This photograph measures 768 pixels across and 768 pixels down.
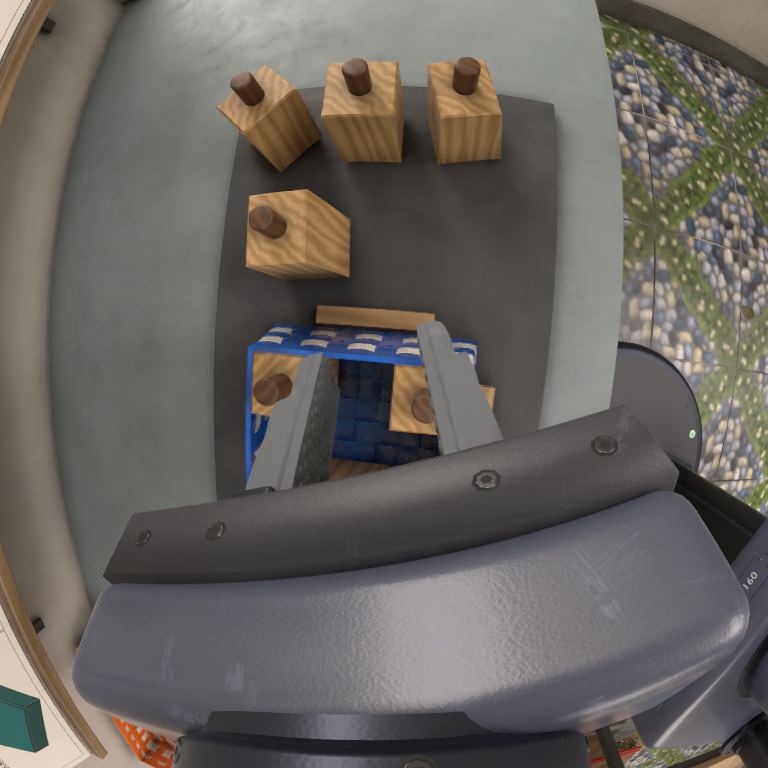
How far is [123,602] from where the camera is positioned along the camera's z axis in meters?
0.06

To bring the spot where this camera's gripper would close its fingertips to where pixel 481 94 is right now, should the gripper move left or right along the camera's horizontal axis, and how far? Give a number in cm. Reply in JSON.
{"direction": "right", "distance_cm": 6.5}

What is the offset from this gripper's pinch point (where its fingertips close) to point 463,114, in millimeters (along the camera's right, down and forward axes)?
(52, -158, 47)

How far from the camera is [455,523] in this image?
5.5 centimetres

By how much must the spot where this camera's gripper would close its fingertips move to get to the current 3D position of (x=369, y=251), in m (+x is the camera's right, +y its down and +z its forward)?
(-0.008, -0.094, 0.143)

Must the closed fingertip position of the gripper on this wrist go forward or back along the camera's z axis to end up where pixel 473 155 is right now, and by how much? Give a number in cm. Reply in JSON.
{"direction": "forward", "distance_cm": 11.1}

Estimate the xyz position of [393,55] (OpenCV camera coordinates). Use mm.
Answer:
(9, -307, 280)

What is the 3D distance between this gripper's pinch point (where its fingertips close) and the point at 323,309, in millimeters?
154

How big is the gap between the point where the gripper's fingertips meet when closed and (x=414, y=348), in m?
0.10

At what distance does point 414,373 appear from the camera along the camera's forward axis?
0.22m

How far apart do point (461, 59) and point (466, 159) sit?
0.333 ft

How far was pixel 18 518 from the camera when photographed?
30.7 centimetres

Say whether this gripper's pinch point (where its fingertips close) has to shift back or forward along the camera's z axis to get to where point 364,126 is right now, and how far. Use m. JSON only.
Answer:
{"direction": "forward", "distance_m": 0.068}

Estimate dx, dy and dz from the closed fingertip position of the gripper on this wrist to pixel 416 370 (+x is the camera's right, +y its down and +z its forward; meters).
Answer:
(0.022, 0.002, 0.068)

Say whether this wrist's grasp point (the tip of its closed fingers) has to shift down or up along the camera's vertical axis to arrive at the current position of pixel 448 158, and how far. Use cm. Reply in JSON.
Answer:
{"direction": "up", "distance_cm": 16.5}

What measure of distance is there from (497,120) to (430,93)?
5.4cm

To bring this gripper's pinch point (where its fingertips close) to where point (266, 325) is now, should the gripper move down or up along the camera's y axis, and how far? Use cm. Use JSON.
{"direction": "up", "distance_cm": 3.9}

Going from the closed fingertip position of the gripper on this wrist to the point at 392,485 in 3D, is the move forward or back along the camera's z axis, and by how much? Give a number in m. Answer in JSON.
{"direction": "back", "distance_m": 0.090}

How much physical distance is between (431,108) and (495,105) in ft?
0.19

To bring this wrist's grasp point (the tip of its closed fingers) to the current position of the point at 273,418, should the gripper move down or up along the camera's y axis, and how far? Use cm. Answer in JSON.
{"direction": "down", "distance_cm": 2.0}
